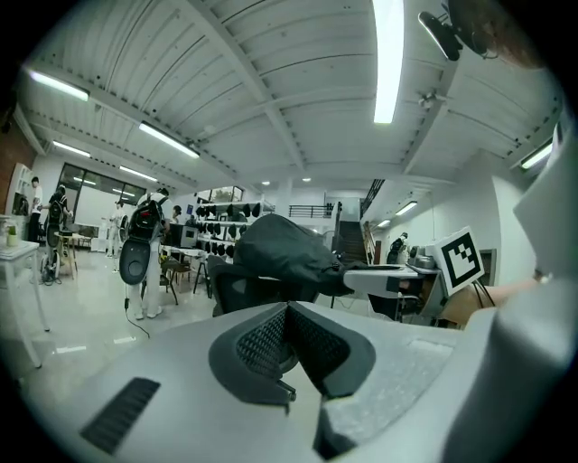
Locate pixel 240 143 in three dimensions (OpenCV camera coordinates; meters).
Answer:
(-0.931, -1.717, 2.297)

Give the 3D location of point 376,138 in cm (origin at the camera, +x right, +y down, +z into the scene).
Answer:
(139.5, -148.9, 171.3)

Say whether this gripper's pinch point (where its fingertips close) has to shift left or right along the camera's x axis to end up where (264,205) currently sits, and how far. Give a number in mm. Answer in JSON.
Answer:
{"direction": "left", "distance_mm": 494}

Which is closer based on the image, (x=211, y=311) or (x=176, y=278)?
(x=211, y=311)

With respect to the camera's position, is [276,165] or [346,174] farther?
[276,165]

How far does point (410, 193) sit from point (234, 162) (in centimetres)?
475.6

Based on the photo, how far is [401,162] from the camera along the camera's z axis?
205.1 centimetres

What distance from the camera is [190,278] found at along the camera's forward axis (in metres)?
2.74

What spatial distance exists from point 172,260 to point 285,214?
2261mm

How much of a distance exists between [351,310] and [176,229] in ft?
12.24

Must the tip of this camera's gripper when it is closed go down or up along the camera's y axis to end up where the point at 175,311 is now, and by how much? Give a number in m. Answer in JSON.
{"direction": "down", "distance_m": 1.064}

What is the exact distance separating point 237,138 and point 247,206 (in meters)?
1.31

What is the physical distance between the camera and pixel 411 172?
6.618ft

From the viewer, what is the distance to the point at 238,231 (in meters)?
2.58

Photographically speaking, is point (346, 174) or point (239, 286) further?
point (346, 174)

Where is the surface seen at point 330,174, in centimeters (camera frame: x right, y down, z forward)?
(86.2, -118.9, 266.5)

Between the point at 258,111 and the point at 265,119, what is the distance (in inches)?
6.69

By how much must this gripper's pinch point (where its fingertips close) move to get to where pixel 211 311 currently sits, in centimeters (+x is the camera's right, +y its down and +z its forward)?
(-115.3, 113.4, 159.8)

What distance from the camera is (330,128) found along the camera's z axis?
5.747 feet

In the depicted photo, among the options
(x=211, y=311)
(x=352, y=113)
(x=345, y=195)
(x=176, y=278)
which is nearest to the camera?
(x=352, y=113)

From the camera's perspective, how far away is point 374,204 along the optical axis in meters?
4.44

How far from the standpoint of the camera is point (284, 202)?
2946 mm

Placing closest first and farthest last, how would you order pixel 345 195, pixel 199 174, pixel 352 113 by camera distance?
pixel 352 113 < pixel 199 174 < pixel 345 195

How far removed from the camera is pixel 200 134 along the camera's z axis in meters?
1.71

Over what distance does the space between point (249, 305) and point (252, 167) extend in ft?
11.15

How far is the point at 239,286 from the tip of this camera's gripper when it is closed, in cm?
54.8

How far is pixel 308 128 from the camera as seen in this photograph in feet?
5.98
